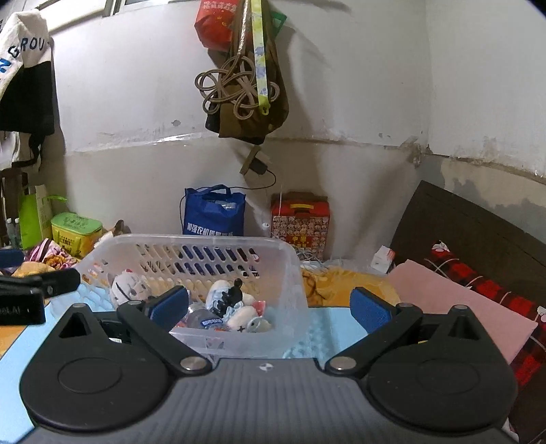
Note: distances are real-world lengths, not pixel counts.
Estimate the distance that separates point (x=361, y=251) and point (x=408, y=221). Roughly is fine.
28 centimeters

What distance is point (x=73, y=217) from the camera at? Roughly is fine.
94 centimeters

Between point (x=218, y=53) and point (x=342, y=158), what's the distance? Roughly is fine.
68 centimeters

